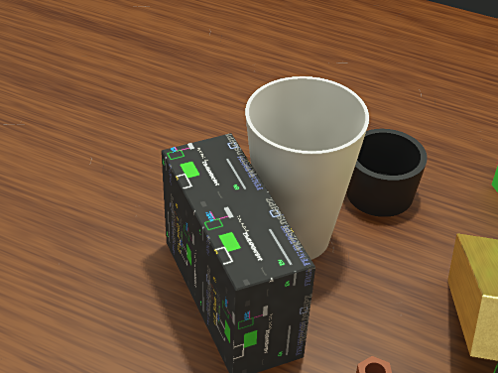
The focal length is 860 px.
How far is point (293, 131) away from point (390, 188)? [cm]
About 8 centimetres.
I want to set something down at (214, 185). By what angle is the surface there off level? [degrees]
About 0 deg.
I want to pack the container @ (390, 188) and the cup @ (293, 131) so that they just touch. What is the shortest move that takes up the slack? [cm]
About 2 centimetres.
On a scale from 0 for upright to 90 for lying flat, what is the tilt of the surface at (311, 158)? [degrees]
About 4 deg.
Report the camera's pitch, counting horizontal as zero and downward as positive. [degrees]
About 43 deg.
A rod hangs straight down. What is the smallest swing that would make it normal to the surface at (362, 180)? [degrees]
About 86 deg.
